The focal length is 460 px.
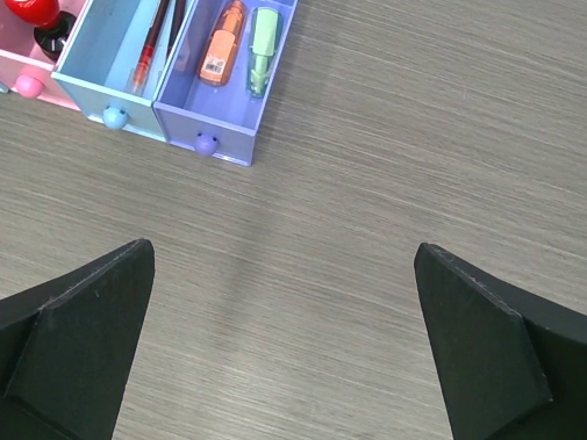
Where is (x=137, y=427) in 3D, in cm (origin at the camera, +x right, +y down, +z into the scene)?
(-11.6, 15.5, 34.4)

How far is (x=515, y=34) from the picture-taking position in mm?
439

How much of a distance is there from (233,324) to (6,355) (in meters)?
0.294

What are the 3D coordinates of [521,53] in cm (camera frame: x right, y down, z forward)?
(22.2, -16.2, 43.5)

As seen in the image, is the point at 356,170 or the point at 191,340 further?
the point at 356,170

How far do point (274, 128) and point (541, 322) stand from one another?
0.338 meters

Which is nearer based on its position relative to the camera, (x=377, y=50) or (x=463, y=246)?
(x=463, y=246)

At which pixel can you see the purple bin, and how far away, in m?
(236, 148), 0.357 m

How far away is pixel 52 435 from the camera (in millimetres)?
92

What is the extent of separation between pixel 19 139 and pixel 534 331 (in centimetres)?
41.5

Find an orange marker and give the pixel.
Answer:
(221, 43)

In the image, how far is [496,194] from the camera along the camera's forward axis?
40.4cm

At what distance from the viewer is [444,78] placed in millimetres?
423

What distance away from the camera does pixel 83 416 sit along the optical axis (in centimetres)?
10.4

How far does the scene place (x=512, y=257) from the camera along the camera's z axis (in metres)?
0.394

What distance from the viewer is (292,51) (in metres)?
0.415

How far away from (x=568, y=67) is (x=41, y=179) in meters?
0.497

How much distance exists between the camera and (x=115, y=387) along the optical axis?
12.2cm

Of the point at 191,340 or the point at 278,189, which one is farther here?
the point at 278,189
